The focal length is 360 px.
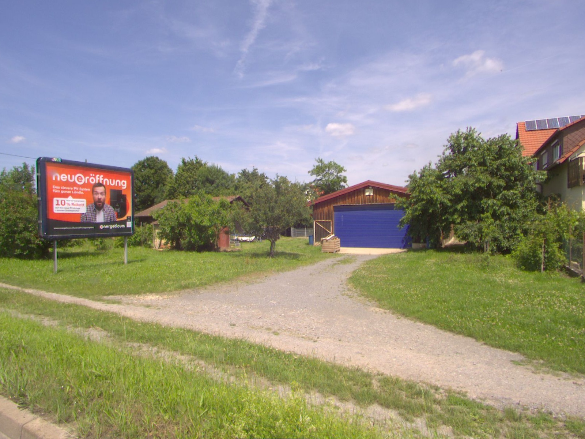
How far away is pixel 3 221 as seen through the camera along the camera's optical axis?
16.9 m

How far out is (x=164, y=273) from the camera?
12763 mm

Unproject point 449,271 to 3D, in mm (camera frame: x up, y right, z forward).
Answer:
(-1746, 5448, 12751)

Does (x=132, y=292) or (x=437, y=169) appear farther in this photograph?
(x=437, y=169)

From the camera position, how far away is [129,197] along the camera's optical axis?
15.4m

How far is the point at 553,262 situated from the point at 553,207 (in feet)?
23.8

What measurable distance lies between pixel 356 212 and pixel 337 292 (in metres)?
18.5

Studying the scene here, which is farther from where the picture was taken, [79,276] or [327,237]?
[327,237]

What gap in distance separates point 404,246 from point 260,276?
53.3 ft

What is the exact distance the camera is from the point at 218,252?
66.6 feet

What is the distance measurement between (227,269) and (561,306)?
10524 mm

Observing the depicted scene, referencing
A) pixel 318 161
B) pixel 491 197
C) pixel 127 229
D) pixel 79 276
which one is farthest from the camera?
pixel 318 161

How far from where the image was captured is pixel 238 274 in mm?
13740

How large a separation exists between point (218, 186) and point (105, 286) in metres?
42.6

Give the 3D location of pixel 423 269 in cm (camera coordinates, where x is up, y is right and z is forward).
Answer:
(-185, 500, 1400)

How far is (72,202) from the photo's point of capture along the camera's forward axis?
13205mm

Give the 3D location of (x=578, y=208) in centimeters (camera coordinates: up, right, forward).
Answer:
(46, 1263, 1657)

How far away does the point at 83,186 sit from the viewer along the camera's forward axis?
13584 mm

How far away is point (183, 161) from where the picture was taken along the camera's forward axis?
55137mm

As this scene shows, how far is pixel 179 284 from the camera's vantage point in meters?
11.1

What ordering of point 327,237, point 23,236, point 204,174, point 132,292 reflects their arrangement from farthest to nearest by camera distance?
point 204,174
point 327,237
point 23,236
point 132,292

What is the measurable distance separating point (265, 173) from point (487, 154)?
48.8m

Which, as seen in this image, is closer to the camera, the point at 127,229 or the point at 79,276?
the point at 79,276
